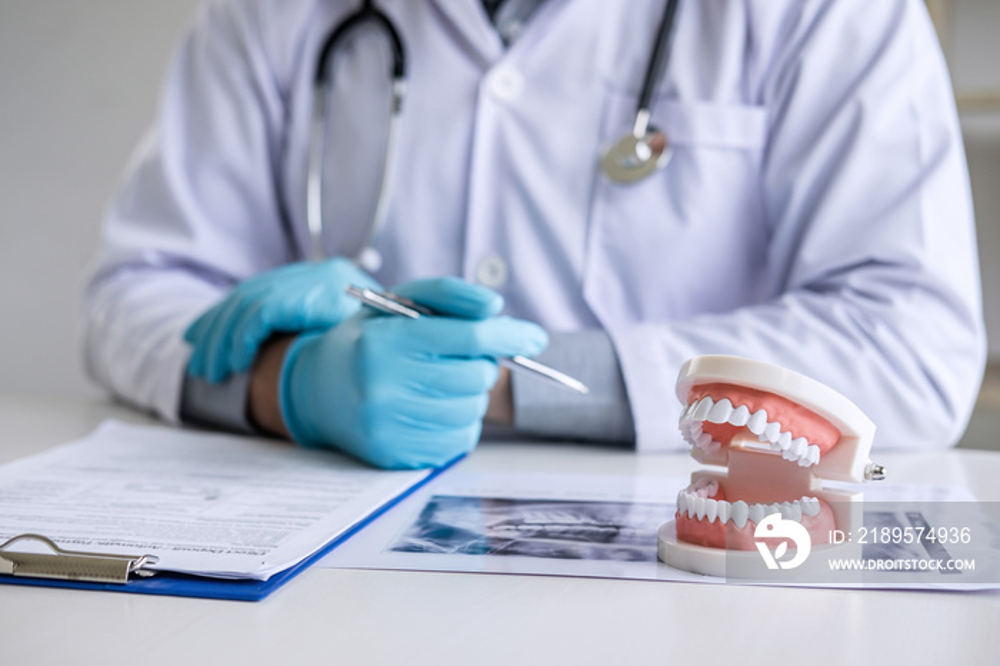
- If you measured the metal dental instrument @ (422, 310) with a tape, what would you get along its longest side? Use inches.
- 6.0 inches
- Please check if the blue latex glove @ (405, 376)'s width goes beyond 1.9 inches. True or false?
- true
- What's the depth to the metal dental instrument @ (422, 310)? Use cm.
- 88.5 centimeters
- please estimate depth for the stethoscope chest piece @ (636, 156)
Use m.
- 1.065 meters
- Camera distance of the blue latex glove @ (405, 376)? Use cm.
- 87.8 centimeters
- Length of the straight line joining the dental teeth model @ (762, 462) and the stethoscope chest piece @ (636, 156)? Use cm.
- 40.8 centimeters
